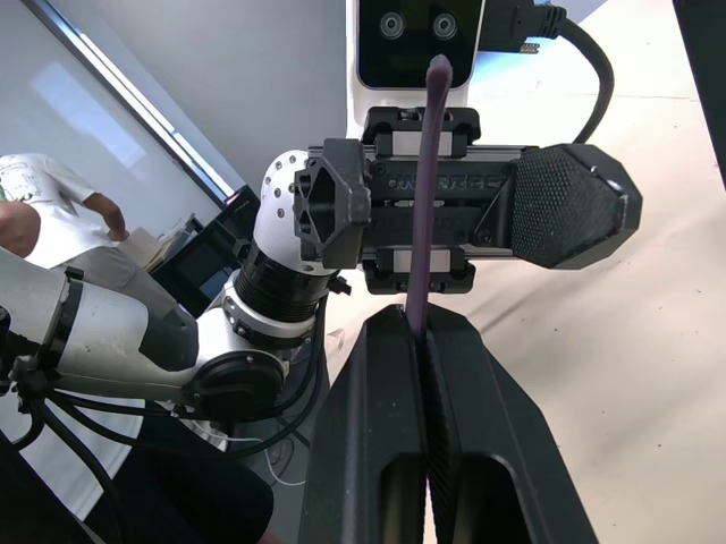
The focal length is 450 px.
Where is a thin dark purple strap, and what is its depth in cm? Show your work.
Position in the image: (439, 73)
Edges: (413, 332), (441, 55)
Span in the image = √((441 - 413)² + (332 - 55)²) = 278 px
Real span ≈ 5.0 cm
Depth = focal length × real span / span in the image = 450 × 5.0 / 278 = 8.1 cm
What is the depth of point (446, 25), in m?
0.143
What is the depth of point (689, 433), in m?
0.191
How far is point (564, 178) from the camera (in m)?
0.103
